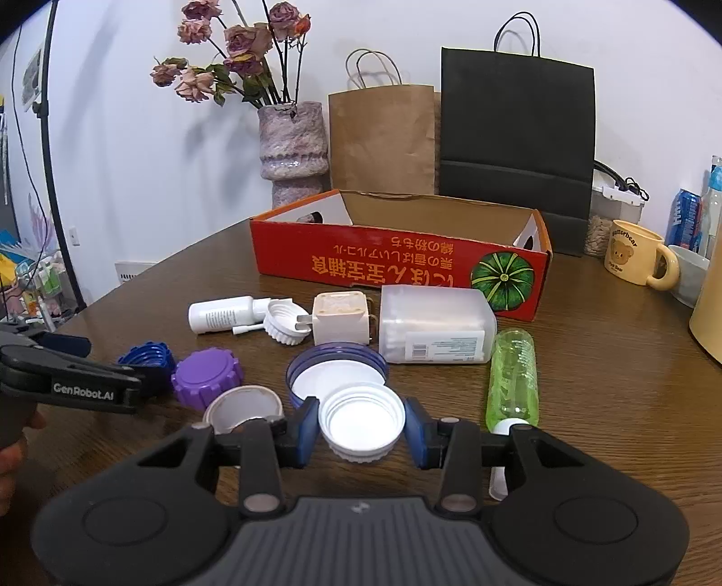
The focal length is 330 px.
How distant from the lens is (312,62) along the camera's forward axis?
0.537 meters

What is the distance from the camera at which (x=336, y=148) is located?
1.918 ft

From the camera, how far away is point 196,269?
453 mm

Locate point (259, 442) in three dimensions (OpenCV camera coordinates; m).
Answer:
(-0.027, 0.031, 0.082)

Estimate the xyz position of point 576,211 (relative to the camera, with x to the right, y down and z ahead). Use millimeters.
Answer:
(346, -185, 436)

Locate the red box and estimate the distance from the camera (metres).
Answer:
(396, 262), 0.324 metres

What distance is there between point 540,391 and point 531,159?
39.6 centimetres

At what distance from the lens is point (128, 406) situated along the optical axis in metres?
0.147

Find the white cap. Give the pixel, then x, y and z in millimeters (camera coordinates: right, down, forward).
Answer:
(359, 422), at (-1, 40, 138)

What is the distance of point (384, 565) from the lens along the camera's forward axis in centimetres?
4.1

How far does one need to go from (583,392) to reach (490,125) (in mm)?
423

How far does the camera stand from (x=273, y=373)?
243 millimetres

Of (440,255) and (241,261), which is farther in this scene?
(241,261)

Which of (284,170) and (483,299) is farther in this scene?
(284,170)

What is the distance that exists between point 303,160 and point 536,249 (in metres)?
0.440

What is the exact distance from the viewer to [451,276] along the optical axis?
306 millimetres

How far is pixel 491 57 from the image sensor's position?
367mm

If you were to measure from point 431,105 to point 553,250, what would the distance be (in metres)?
0.328

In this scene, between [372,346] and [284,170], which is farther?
[284,170]
